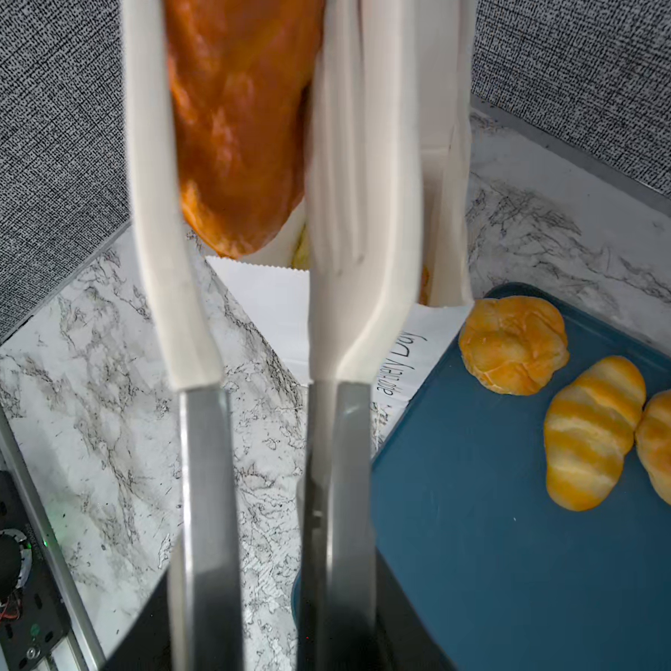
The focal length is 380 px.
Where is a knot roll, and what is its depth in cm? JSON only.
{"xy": [512, 343], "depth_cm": 32.7}
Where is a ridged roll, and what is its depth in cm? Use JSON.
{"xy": [590, 429], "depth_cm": 30.3}
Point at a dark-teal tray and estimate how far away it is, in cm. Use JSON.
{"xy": [515, 552], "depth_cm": 31.8}
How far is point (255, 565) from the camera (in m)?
0.370
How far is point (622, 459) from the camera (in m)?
0.299
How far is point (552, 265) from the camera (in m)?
0.392
